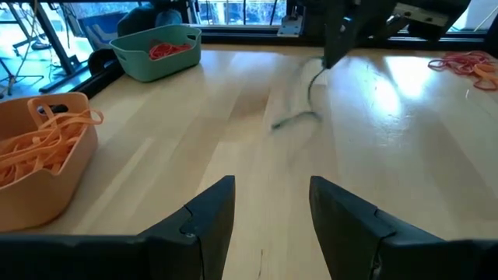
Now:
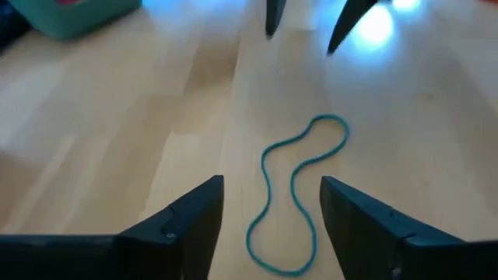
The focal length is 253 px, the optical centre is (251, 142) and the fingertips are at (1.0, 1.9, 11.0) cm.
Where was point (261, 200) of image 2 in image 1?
[281, 200]
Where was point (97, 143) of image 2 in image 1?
[167, 144]
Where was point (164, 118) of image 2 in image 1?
[215, 132]
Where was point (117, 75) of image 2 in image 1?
[182, 105]
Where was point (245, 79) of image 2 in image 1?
[273, 112]
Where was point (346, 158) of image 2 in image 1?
[344, 169]
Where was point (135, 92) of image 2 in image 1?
[194, 116]
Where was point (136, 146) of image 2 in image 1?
[195, 148]
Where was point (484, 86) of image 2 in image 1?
[451, 127]
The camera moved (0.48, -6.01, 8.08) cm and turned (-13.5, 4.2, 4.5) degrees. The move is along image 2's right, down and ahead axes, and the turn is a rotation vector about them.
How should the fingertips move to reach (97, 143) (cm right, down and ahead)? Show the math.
Match in image 1: (167, 144)
Lens distortion: small
With the camera's turn undone = (167, 144) rotated by (13.5, -4.2, -4.5) degrees = (142, 90)
Shift in y = 90 - 143 = -53 px
Pixels from centre = 90 - 142 = -52 px
Depth = (focal length · move down - pixels from centre · move ahead) / shift = (253 · (-6.01) - (-52) · 8.08) / (-53) = (-1520.53 - (-420.16)) / (-53) = -1100.37 / (-53) = 20.8 cm
Right of the camera = (x - centre x) · depth / focal length = (97 - 251) · 20.8 / 253 = -12.7 cm
Down from the camera = (y - centre y) · depth / focal length = (143 - 142) · 20.8 / 253 = 0.1 cm
Offset = (right, down, depth) - fingertips = (-12.7, 0.1, 20.8) - (1.0, 1.9, 11.0) = (-13.7, -1.8, 9.8) cm
Would the fingertips close on that exact spot? no
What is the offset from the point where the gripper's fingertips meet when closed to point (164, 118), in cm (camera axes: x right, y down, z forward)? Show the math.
Match in image 1: (215, 132)
Lens distortion: small
With the camera's turn undone = (215, 132) rotated by (13.5, -4.2, -4.5) degrees = (191, 74)
Shift in y = 74 - 118 = -44 px
Pixels from centre = 74 - 142 = -68 px
Depth = (focal length · move down - pixels from centre · move ahead) / shift = (253 · (-6.01) - (-68) · 8.08) / (-44) = (-1520.53 - (-549.44)) / (-44) = -971.09 / (-44) = 22.1 cm
Right of the camera = (x - centre x) · depth / focal length = (164 - 251) · 22.1 / 253 = -7.6 cm
Down from the camera = (y - centre y) · depth / focal length = (118 - 142) · 22.1 / 253 = -2.1 cm
Offset = (right, down, depth) - fingertips = (-7.6, -2.1, 22.1) - (1.0, 1.9, 11.0) = (-8.6, -4.0, 11.1) cm
Would the fingertips close on that exact spot? no
